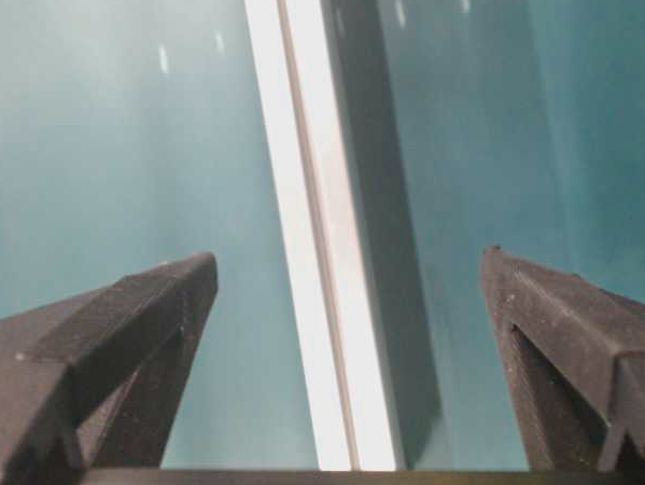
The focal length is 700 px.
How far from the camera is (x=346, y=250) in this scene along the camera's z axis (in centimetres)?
31.8

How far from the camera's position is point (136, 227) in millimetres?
339

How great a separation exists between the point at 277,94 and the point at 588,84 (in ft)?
0.46

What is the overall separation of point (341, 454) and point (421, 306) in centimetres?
7.6

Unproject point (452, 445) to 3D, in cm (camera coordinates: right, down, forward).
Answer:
(5.9, 9.2, 31.5)

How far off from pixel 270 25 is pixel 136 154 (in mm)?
90

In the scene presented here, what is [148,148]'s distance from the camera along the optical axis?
34.0 cm

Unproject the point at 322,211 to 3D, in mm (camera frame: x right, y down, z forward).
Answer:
(0, -14, 319)

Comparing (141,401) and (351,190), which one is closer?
(141,401)

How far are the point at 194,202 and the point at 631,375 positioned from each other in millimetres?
272

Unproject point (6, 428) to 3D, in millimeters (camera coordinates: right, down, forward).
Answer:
(-33, 20, 74)

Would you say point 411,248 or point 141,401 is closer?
point 141,401

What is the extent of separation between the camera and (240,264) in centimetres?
33.2

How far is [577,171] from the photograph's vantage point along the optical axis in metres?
0.32

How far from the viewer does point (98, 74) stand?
0.34 metres

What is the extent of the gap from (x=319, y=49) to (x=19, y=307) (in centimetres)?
19.1

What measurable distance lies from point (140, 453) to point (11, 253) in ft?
0.84

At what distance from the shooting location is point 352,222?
318 millimetres

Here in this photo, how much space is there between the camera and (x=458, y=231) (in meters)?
0.32

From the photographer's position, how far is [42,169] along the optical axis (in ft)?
1.14

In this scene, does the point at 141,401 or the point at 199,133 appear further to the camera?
the point at 199,133
